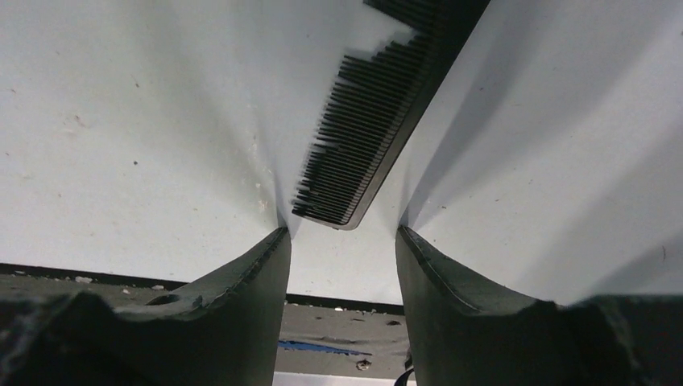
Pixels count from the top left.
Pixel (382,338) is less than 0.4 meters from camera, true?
yes
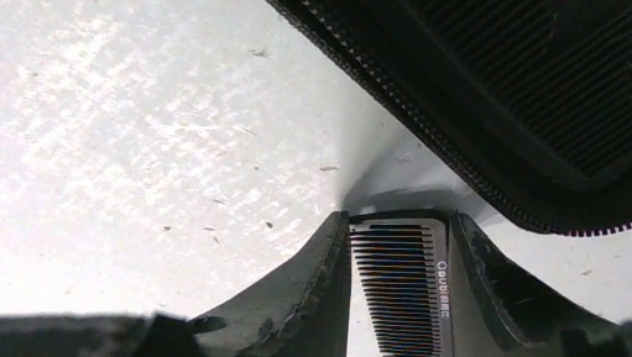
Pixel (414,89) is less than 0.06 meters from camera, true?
no
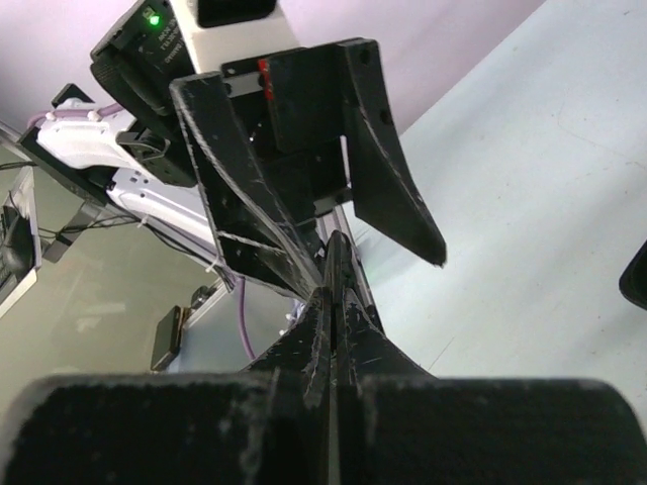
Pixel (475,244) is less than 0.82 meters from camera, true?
yes
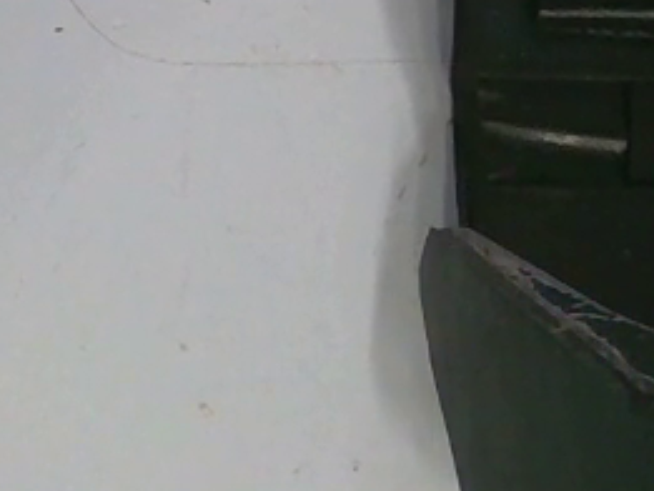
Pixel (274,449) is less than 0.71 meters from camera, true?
yes
